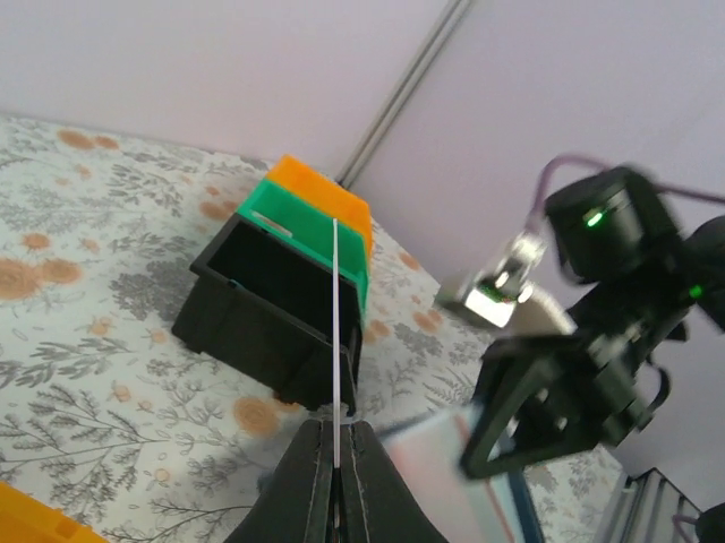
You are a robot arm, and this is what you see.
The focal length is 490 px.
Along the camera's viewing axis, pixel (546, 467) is 0.59 m out.
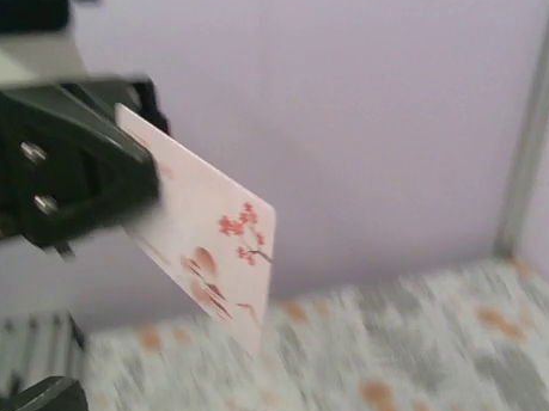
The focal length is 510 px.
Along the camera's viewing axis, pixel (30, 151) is 0.21 m out.
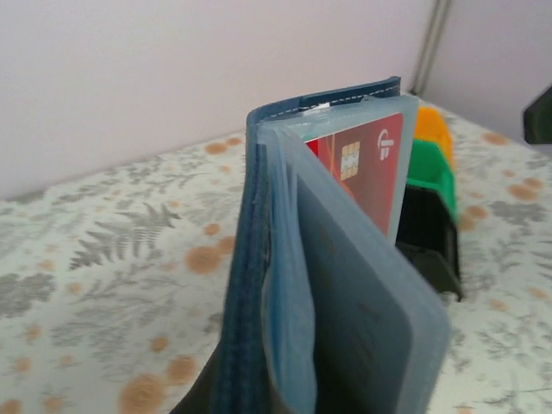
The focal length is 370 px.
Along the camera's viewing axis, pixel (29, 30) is 0.45 m out.
